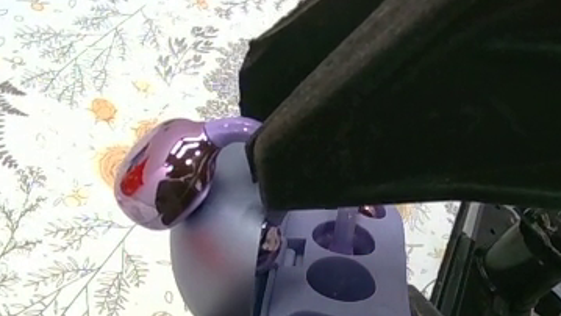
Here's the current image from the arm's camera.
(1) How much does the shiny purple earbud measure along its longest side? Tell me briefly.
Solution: Estimated 0.7 inches.
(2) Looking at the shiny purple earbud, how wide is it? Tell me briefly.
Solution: roughly 0.5 inches
